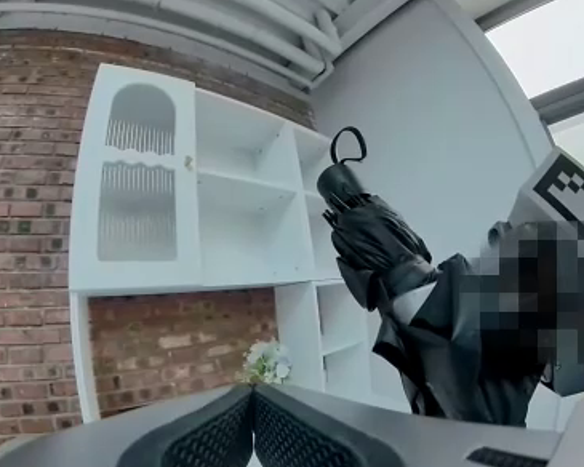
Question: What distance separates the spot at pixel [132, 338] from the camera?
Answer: 621 millimeters

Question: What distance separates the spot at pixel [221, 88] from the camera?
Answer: 1196 millimeters

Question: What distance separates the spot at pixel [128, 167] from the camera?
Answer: 491 millimeters

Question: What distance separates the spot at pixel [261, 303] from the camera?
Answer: 1000 millimeters

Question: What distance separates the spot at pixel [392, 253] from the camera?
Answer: 188 millimeters

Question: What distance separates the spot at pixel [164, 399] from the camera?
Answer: 623 millimeters

